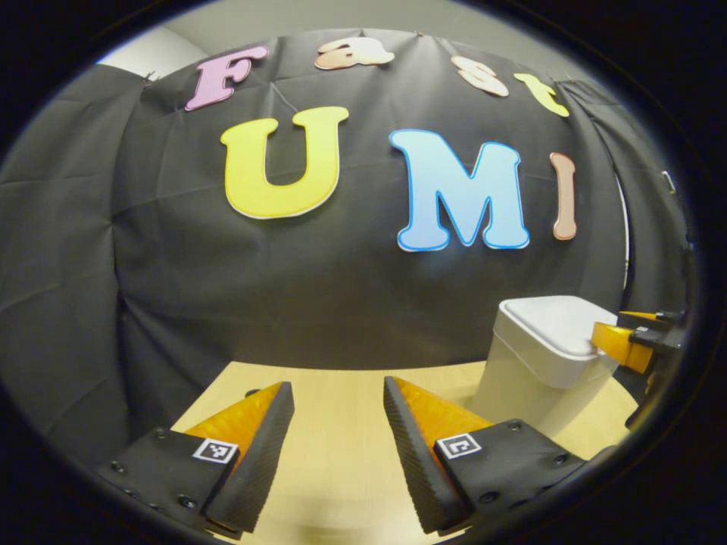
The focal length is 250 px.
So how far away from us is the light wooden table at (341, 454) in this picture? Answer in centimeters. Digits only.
33.7
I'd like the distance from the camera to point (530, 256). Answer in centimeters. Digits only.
55.6
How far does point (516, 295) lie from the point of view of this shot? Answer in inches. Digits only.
22.8
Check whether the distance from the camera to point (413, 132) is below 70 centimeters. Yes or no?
yes
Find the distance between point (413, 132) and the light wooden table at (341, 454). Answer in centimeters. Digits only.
81.0
